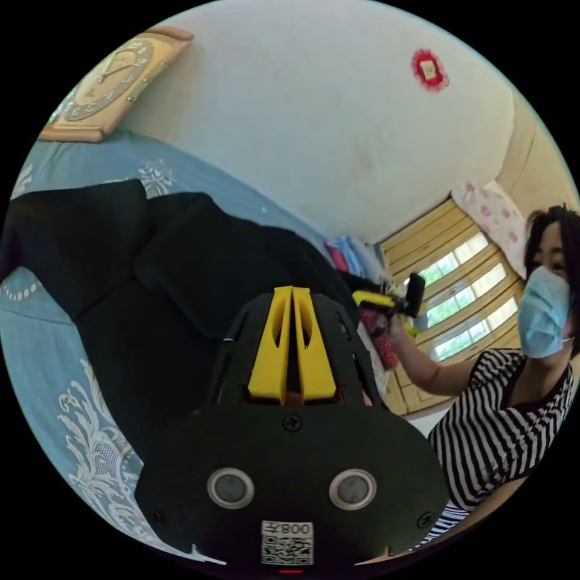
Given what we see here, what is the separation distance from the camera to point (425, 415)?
1.471 m

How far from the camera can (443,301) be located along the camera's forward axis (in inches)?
62.55

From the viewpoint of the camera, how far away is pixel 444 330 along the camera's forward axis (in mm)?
1553

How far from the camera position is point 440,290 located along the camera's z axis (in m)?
1.614

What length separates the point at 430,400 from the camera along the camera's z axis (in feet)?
5.129

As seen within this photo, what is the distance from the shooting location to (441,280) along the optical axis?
5.257 ft

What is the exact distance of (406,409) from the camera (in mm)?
1732

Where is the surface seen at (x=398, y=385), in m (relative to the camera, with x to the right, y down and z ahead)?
(1.398, 1.187, 1.831)

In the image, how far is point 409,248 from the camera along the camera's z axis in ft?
5.886

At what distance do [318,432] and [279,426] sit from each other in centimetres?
1.3

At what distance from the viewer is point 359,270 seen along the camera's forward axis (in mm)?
1093

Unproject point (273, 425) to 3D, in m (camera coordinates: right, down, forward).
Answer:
(-0.007, 0.043, 0.048)

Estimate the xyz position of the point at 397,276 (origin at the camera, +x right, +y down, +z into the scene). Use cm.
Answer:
(131.6, -25.6, 191.0)
